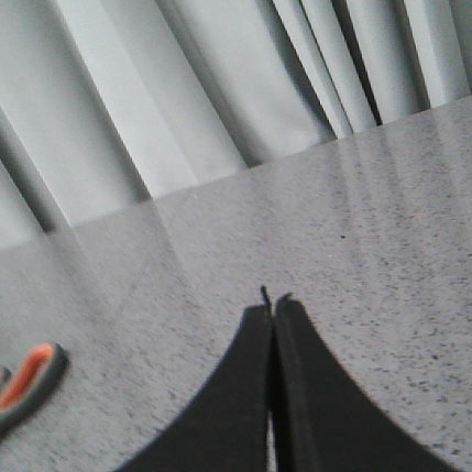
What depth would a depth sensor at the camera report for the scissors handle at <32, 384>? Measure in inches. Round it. 14
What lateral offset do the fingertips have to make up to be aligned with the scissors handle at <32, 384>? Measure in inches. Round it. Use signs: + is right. -6
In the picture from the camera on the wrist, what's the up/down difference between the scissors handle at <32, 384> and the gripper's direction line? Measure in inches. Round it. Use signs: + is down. 7
